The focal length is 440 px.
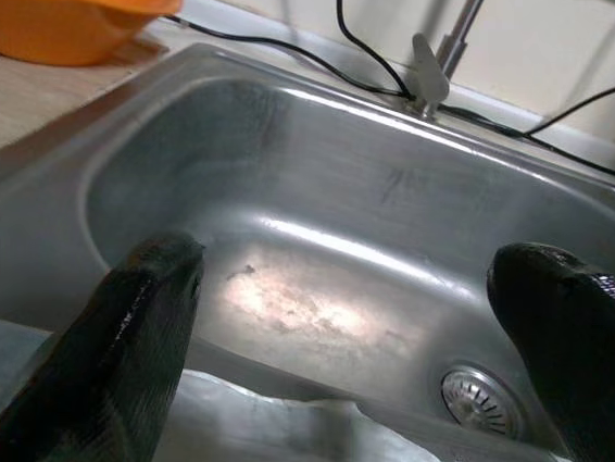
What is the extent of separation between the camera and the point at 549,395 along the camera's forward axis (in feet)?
0.263

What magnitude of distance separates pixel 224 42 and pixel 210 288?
0.898 ft

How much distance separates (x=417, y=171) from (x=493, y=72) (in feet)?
0.555

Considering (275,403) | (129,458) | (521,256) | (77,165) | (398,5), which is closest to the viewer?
(129,458)

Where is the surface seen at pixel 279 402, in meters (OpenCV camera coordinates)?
(-0.008, 0.052, 0.134)

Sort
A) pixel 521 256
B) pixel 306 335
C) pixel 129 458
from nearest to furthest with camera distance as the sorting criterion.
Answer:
pixel 129 458 < pixel 521 256 < pixel 306 335

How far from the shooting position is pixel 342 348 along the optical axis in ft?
1.403

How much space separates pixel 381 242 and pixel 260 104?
0.713 feet

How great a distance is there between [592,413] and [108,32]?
1.010 ft

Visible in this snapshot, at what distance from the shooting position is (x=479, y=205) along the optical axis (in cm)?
48.9

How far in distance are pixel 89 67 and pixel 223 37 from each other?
220 millimetres

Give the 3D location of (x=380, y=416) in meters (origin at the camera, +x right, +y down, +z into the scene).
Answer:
(0.024, 0.060, 0.142)

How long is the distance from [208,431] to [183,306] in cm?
5.3

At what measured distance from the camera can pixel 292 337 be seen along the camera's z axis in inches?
16.38

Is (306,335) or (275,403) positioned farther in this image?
(306,335)

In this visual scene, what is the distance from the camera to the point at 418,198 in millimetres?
493

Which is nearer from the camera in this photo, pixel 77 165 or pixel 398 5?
pixel 77 165

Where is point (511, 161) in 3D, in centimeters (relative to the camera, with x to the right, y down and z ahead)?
(22.2, -7.6, 46.7)

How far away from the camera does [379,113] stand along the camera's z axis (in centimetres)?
45.3

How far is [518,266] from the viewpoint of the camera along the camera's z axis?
0.090 meters

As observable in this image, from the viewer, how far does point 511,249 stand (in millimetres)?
94

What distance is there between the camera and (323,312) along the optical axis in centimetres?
45.2
